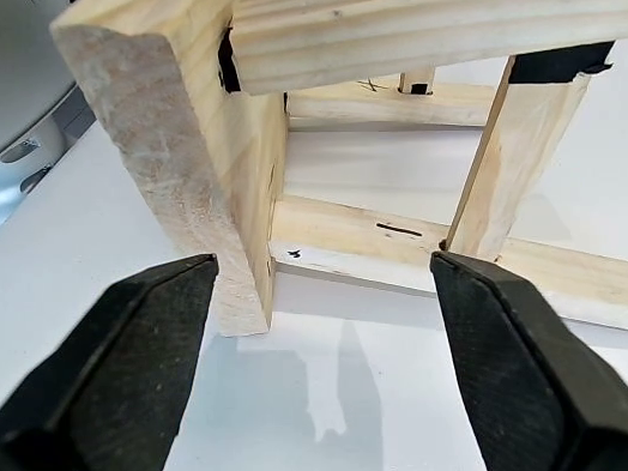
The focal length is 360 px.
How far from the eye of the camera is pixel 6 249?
225mm

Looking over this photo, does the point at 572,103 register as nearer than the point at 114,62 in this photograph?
No

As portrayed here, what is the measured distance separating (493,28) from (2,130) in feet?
0.851

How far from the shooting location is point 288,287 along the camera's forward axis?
7.53 inches

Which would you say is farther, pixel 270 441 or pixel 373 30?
pixel 270 441

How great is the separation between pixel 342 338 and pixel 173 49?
0.449ft

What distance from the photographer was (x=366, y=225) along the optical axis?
7.14 inches

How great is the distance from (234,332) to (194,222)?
80 millimetres

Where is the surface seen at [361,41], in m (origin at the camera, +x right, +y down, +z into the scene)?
(0.011, -0.046, 0.087)

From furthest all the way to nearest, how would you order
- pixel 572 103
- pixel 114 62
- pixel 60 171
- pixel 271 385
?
pixel 60 171, pixel 271 385, pixel 572 103, pixel 114 62

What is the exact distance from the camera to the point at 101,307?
0.066m

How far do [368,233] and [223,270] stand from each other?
7.8 centimetres

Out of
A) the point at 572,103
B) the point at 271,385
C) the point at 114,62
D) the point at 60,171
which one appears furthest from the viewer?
the point at 60,171

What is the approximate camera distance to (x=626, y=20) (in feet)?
0.261

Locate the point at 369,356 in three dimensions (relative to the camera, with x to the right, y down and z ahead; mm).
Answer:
(26, 56, 166)

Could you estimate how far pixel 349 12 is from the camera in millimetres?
85

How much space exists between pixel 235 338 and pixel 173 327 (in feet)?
0.327

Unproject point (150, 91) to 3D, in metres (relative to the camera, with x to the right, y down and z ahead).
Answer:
(-0.035, -0.031, 0.080)

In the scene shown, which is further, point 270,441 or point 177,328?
point 270,441

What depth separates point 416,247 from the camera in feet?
0.571

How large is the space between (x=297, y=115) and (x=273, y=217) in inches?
5.21

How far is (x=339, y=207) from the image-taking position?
18.8cm

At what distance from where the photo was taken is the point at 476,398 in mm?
73
